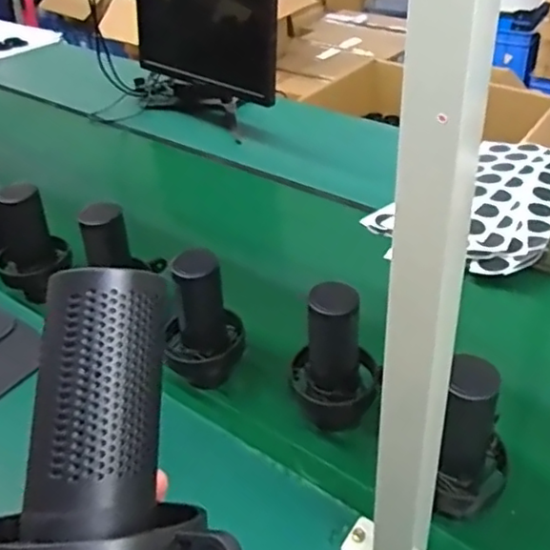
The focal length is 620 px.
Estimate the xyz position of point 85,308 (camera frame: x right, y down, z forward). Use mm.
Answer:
(-81, 12, 284)

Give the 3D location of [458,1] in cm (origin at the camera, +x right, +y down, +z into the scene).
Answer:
(9.1, -13.5, 28.3)

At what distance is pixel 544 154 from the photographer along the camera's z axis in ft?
3.797

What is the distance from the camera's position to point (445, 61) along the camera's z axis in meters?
0.304

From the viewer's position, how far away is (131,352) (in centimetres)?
28.8

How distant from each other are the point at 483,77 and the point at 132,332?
220 millimetres

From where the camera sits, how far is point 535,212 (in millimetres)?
1050

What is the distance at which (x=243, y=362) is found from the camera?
2.709 feet

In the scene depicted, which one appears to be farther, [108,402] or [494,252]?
[494,252]

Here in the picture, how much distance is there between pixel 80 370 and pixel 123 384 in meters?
0.019

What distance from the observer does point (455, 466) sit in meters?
0.602

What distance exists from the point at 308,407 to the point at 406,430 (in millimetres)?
274

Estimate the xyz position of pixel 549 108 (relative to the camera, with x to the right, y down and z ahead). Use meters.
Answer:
(0.684, -0.415, 1.451)

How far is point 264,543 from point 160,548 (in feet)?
1.332

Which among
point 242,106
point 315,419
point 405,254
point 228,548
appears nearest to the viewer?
point 228,548

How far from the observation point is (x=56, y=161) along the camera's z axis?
146.5cm

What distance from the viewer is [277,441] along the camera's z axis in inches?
31.80

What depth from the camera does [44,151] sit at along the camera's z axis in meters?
1.454

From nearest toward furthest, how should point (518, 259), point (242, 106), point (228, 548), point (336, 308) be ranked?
point (228, 548), point (336, 308), point (518, 259), point (242, 106)

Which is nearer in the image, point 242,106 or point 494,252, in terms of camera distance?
point 494,252

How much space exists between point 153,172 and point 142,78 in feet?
0.866

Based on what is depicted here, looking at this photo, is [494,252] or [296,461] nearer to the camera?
[296,461]

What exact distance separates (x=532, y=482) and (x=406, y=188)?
0.706m
